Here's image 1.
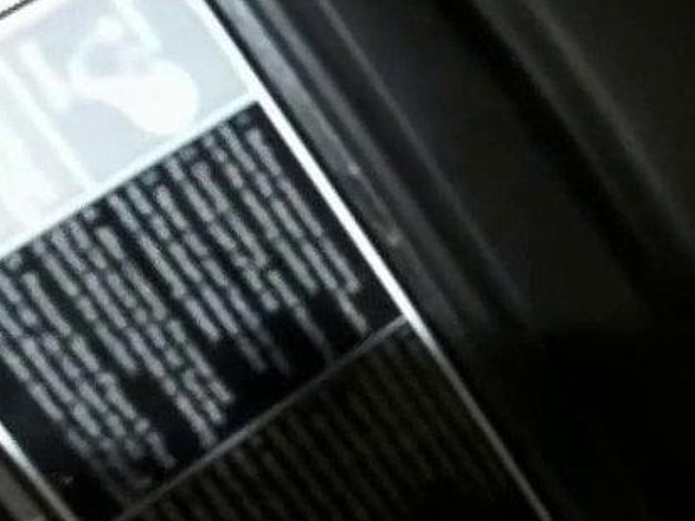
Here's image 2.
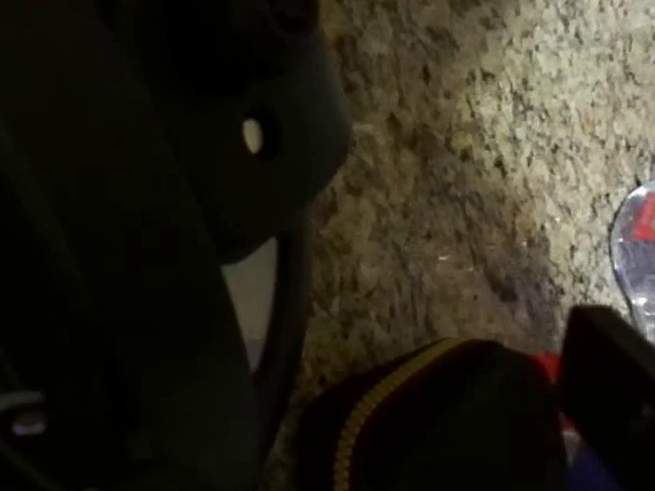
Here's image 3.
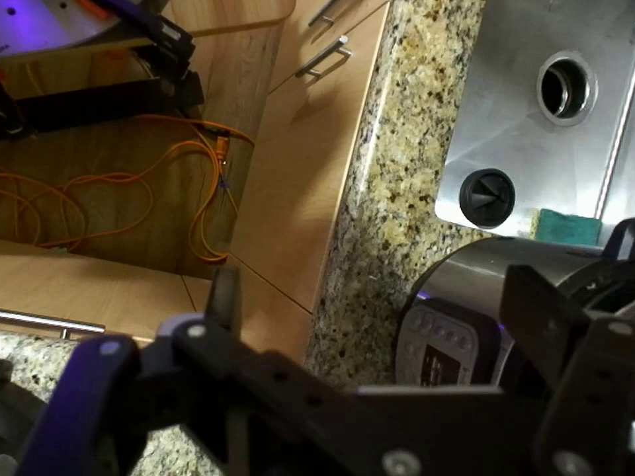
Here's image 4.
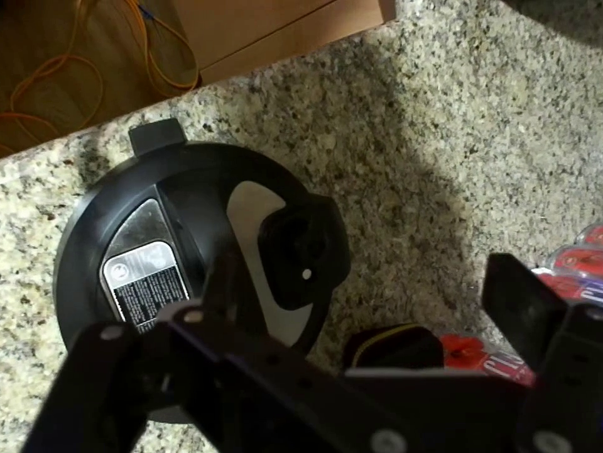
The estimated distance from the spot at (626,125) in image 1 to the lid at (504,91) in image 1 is 1.4cm.
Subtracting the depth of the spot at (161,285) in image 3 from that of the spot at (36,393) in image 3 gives -48.8cm.
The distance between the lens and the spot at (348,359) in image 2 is 30.8cm.
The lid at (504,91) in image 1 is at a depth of 12.9cm.
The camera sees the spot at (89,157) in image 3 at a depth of 109.6cm.
